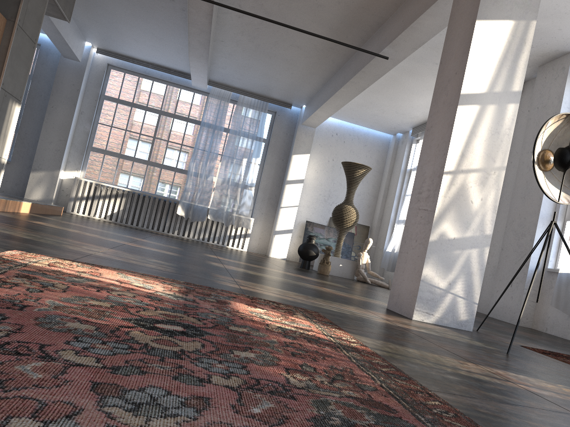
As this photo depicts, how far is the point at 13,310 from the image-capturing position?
149cm

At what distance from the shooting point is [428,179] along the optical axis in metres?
4.53

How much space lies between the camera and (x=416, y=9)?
6.20 meters

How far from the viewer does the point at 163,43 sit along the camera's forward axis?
10.4 m

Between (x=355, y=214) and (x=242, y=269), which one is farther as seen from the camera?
(x=355, y=214)

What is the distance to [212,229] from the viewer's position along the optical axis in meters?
12.3

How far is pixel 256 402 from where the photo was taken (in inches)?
45.7

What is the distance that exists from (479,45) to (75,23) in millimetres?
9180

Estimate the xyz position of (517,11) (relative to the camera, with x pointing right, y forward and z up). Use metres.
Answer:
(1.91, 4.45, 1.92)

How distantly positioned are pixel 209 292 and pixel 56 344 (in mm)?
1608

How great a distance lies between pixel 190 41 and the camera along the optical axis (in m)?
8.63

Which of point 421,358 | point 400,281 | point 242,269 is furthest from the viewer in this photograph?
point 242,269

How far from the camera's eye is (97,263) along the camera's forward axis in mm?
3201

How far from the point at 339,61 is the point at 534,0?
512 cm

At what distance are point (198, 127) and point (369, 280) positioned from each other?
610 cm

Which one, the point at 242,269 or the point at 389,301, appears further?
the point at 242,269

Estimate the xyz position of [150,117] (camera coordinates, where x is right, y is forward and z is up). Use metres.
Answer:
(-3.86, 12.24, 2.65)

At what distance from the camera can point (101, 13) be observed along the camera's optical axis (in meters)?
9.54

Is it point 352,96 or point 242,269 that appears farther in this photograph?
point 352,96

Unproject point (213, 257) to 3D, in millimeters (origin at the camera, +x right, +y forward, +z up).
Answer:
(-1277, 6804, -454)

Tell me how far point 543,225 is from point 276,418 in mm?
6755

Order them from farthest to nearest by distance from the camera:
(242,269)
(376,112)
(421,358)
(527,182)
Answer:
1. (376,112)
2. (527,182)
3. (242,269)
4. (421,358)

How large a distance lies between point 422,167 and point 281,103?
8.54 metres
